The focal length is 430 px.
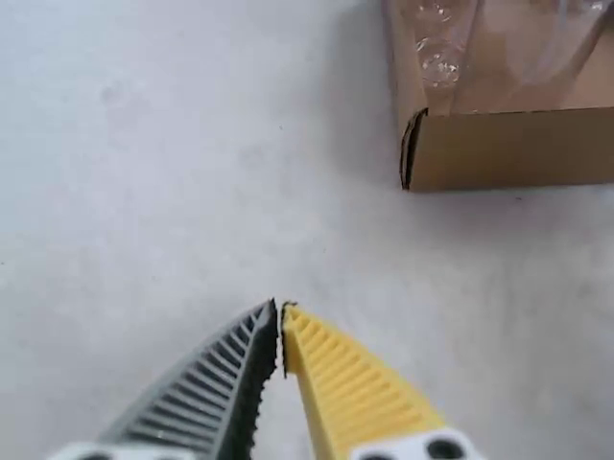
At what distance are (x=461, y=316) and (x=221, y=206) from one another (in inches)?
4.68

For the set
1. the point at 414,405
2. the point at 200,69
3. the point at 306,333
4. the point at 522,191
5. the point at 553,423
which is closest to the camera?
the point at 414,405

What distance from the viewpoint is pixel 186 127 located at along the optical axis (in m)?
0.235

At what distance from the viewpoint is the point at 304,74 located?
0.813ft

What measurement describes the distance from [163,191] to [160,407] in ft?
0.485

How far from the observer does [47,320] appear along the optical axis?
18.8 centimetres

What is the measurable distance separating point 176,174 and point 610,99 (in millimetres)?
223

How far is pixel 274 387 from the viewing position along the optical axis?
0.551 feet

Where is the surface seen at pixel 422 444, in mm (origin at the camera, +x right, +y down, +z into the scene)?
(20, 38, 78)

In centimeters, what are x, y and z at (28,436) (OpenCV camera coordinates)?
(-10.8, 8.0, 16.6)

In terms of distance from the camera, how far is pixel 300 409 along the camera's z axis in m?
0.163

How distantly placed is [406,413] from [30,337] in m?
0.170

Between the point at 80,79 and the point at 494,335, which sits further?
the point at 80,79

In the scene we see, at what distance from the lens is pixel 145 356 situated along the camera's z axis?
0.177 m

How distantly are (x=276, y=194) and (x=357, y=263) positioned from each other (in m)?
0.053

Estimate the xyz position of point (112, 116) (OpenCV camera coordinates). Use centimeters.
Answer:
(-10.9, -6.4, 24.3)

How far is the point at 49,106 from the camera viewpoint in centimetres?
25.0

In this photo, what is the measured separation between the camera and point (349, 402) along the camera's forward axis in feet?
0.299

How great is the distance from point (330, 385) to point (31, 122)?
0.240 meters

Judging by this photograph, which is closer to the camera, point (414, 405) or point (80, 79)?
point (414, 405)

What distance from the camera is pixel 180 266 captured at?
7.69 inches

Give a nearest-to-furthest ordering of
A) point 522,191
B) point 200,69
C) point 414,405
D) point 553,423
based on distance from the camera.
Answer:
point 414,405
point 553,423
point 522,191
point 200,69

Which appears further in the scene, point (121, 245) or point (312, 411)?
point (121, 245)
